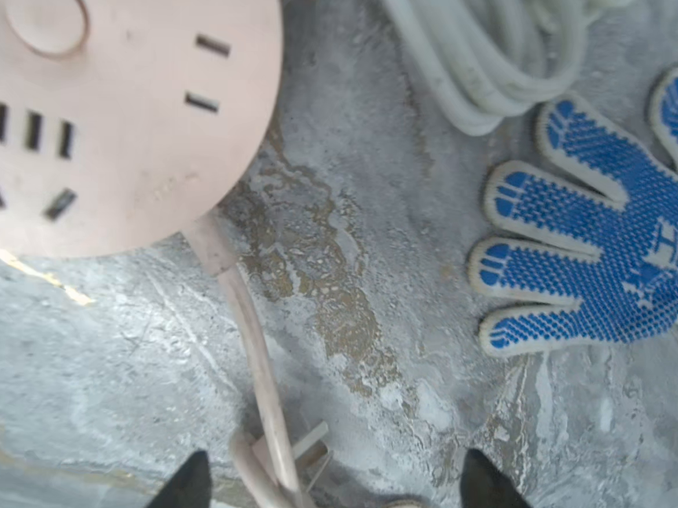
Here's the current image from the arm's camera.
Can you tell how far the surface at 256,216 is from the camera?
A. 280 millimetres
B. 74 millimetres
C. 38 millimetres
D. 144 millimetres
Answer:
D.
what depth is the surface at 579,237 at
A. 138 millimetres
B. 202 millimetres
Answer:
B.
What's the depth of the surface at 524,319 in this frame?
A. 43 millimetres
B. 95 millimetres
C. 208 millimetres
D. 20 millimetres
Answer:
C.
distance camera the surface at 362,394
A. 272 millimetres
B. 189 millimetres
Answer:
B.
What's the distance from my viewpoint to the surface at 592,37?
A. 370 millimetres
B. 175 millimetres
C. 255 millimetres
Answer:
B.
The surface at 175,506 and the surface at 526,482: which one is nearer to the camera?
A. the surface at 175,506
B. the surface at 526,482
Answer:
A.
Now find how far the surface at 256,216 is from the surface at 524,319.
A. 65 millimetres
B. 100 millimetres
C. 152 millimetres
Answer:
C.
